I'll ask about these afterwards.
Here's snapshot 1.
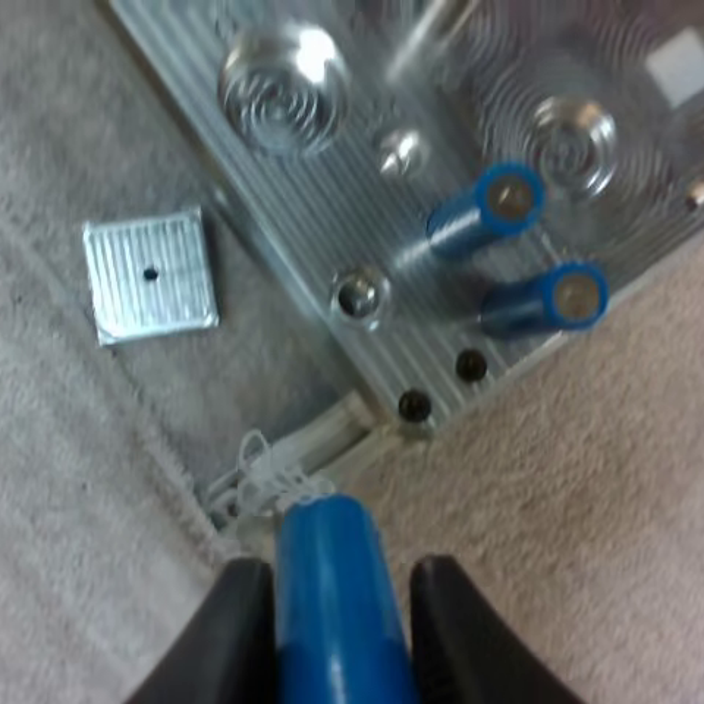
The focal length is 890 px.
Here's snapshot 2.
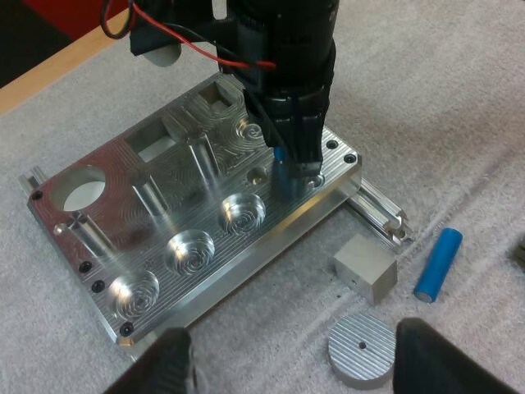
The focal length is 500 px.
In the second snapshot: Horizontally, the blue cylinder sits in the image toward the right.
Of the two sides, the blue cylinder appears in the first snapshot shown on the right.
